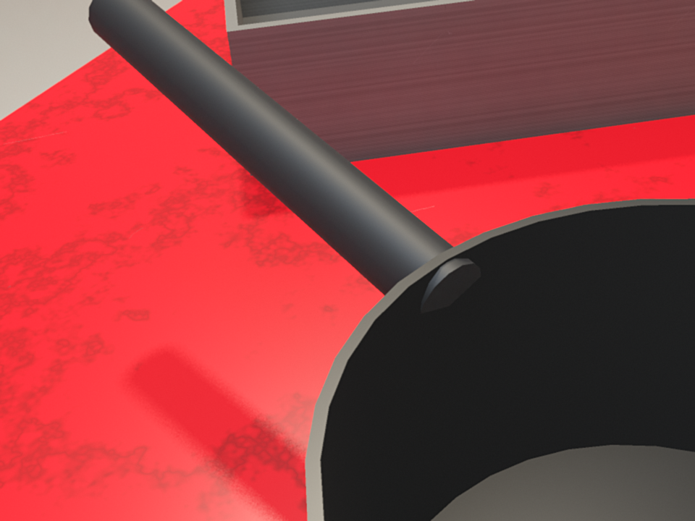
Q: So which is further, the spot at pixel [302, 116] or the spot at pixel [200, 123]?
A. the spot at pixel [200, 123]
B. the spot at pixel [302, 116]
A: B. the spot at pixel [302, 116]
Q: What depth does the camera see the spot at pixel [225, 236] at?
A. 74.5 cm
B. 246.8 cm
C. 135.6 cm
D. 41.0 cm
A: D. 41.0 cm
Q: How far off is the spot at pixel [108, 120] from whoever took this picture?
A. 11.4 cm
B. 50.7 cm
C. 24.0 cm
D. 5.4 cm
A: B. 50.7 cm
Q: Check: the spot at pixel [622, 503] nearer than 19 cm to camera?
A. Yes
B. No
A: B. No
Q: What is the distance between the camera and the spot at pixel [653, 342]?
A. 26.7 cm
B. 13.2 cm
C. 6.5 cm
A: A. 26.7 cm
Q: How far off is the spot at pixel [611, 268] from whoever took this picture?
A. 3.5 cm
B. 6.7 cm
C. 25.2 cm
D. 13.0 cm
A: C. 25.2 cm
